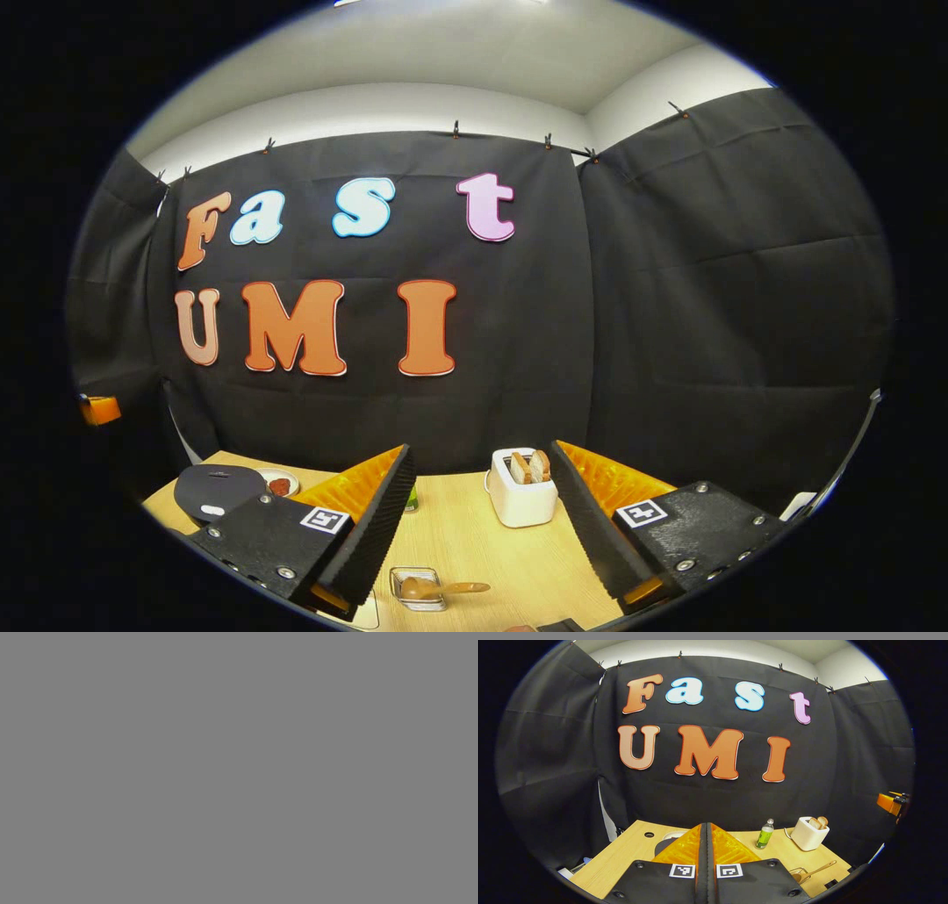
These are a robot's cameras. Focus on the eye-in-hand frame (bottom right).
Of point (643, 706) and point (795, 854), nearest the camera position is point (795, 854).
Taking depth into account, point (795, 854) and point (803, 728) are 87.5 centimetres apart.
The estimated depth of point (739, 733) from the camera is 76.0 centimetres.
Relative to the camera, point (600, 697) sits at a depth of 66.2 centimetres.
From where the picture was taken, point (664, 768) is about 79.4 centimetres away.
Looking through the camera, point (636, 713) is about 72.6 centimetres away.
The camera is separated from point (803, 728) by 77.2 centimetres.
